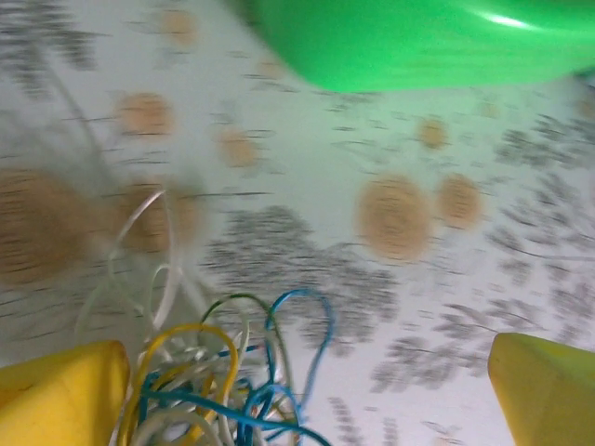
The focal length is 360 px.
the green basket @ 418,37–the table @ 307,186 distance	7.3 cm
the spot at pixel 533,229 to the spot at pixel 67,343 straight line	22.9 cm
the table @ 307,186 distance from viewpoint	15.8 cm
